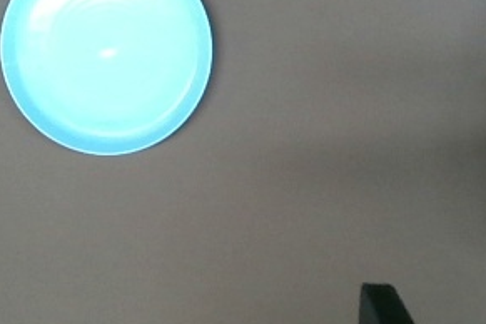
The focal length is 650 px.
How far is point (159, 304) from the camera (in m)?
0.602
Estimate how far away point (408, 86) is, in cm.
57.7
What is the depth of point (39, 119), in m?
0.574
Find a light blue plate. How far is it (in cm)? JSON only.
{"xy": [106, 35], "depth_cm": 57.8}
